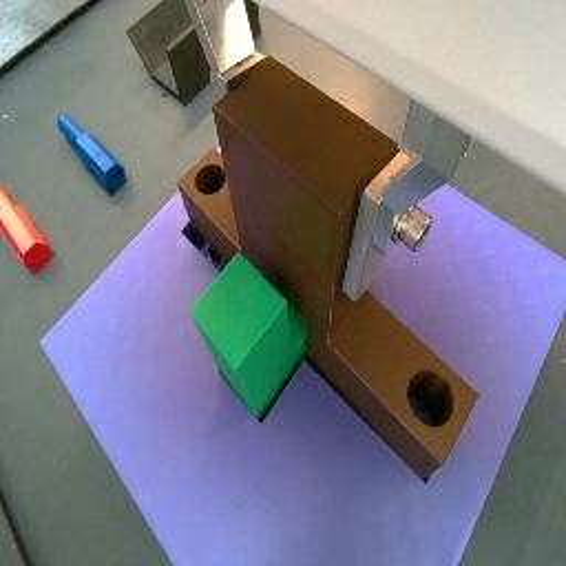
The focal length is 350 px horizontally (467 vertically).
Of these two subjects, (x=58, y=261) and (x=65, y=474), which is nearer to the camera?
(x=65, y=474)

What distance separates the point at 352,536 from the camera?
15.8 centimetres

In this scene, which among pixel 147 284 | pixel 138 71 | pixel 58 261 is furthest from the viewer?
pixel 138 71

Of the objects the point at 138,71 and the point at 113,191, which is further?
the point at 138,71

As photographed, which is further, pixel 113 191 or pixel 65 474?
pixel 113 191

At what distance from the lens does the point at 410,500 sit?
6.32 inches

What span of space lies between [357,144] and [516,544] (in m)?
0.195

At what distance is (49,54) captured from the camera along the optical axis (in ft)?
1.438

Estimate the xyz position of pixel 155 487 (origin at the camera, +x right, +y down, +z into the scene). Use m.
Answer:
(-0.061, 0.077, 0.174)

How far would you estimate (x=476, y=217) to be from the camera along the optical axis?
0.708ft

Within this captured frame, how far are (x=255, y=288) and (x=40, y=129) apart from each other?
0.367 metres

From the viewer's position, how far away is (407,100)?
34.0 cm

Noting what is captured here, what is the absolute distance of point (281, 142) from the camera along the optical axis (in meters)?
0.127

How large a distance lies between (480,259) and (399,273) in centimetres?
4.9

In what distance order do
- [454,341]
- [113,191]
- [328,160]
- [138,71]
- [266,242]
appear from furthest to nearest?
1. [138,71]
2. [113,191]
3. [454,341]
4. [266,242]
5. [328,160]

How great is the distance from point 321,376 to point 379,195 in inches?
4.20

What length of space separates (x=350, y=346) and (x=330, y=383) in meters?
0.028

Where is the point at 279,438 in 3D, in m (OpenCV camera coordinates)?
(0.002, 0.059, 0.178)

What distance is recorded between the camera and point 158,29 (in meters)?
0.387

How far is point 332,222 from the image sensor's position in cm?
11.6

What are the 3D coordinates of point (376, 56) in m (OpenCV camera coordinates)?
(0.020, -0.035, 0.070)

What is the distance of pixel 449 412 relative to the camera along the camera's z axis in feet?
0.529

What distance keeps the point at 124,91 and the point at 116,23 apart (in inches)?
4.61
